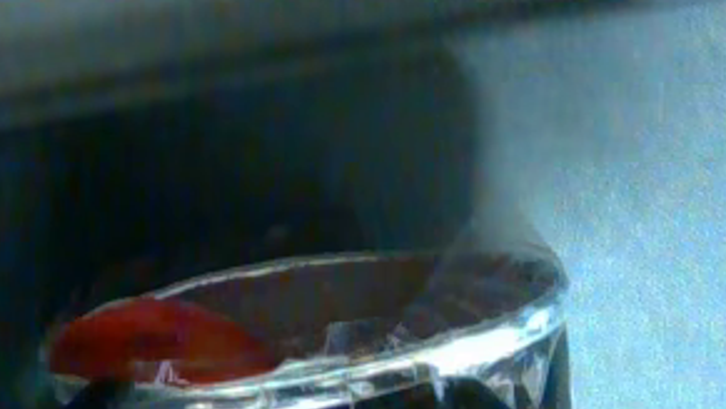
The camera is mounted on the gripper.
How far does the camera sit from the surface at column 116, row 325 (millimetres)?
98 mm.

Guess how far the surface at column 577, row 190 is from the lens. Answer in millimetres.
158 mm.

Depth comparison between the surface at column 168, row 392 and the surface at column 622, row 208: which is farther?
The surface at column 622, row 208.

